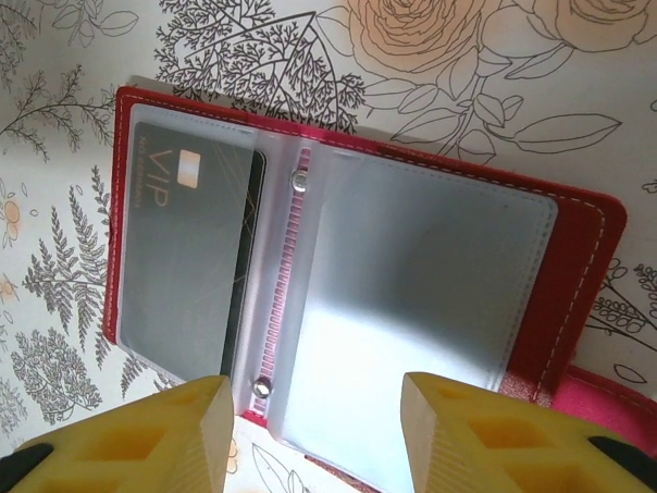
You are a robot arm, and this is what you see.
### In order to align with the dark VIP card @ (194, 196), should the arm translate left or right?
left

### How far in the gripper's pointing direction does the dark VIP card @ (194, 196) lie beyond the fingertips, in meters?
0.058

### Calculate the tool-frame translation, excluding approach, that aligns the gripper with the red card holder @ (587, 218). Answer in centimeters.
right: 5.7 / up: 3.7

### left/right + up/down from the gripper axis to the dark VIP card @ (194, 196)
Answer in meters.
left: 0.038 / up: 0.025

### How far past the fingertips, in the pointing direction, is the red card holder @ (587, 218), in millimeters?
12

